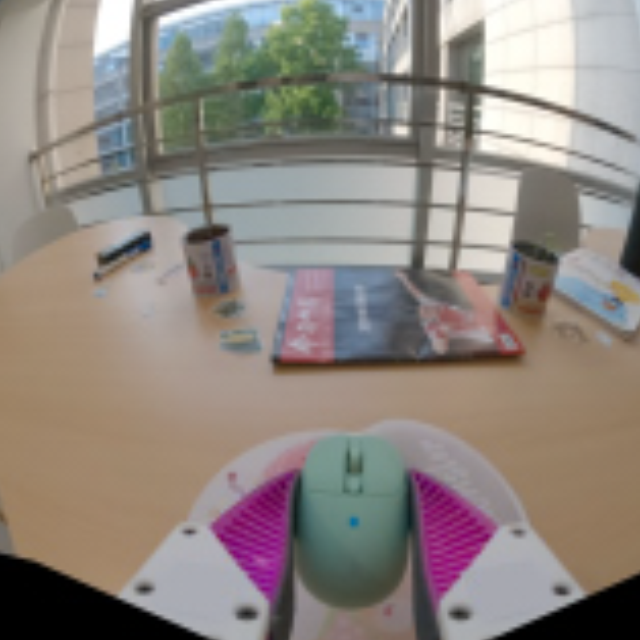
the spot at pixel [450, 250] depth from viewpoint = 178.7 centimeters
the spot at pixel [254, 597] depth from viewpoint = 6.5 centimeters
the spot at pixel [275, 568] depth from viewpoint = 7.9 centimeters
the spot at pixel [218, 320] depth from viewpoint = 44.9 centimeters
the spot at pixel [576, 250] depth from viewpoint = 60.2 centimeters
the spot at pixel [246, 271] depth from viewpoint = 56.0 centimeters
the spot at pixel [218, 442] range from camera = 29.3 centimeters
